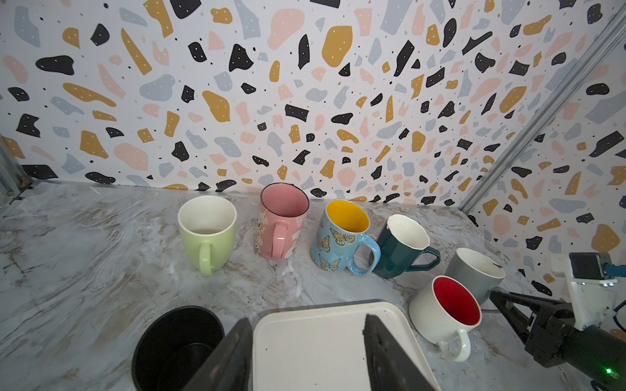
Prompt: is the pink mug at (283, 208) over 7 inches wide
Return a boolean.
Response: false

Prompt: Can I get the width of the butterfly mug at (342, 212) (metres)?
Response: 0.114 metres

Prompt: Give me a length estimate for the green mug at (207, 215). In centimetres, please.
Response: 12.6 centimetres

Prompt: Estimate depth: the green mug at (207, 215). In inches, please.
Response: 14.6 inches

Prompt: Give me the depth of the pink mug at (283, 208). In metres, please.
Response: 0.425 metres

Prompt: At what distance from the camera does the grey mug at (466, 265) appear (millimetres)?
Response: 399 millimetres

